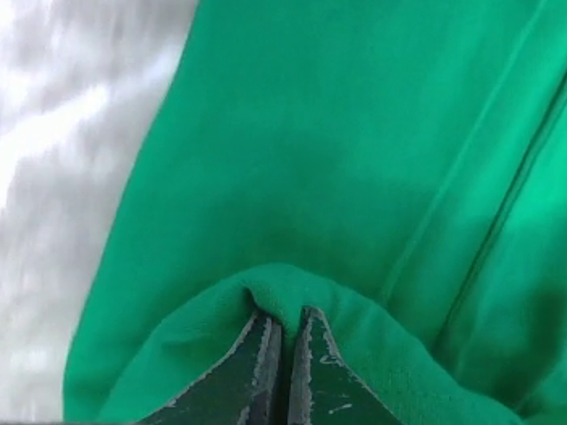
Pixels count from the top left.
Q: whats closer to the camera the surface at (201, 357) or the surface at (448, 309)
A: surface at (201, 357)
Q: Distance from camera to the surface at (548, 173) minus distance to the surface at (196, 160): what is it in millimetres? Number only.
A: 43
Q: What is the depth value of the surface at (15, 110) in millimetres? Number only.
A: 171
Q: In this picture, how far from the camera is the surface at (307, 197) in millimetres? Number only.
A: 206
Q: Give me the range from the camera to the surface at (247, 311). Use millimetres. Number only.
A: 161
Q: What is the direct line distance between the surface at (548, 173) and the surface at (307, 197) in millimetres? Number only.
A: 96
